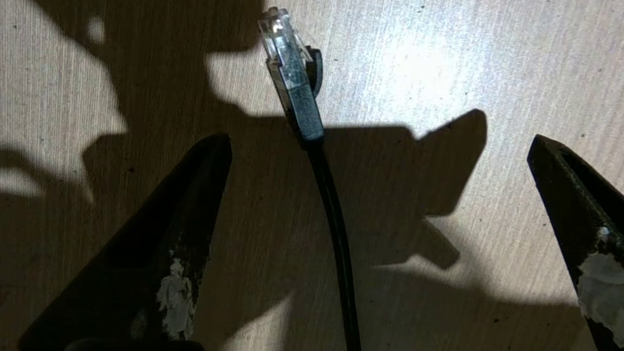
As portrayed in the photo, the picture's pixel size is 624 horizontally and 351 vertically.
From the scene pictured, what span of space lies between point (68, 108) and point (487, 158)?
0.463 feet

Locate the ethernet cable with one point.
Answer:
[332, 230]

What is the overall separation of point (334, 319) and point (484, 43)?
4.61 inches

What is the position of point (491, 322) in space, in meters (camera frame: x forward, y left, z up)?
(0.168, -0.075, -0.062)

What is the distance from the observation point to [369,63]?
13.1 cm

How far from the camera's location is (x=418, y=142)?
0.140 m

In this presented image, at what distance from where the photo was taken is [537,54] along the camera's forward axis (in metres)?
0.131

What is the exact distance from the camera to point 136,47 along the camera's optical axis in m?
0.130

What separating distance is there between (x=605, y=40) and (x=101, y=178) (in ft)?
0.581

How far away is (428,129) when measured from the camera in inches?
5.46

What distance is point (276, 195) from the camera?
0.147 meters

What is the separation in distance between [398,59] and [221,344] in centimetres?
13.0

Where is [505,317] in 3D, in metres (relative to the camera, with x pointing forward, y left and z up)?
(0.167, -0.081, -0.060)

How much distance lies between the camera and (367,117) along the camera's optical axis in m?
0.137

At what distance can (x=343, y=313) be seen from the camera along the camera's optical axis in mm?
161
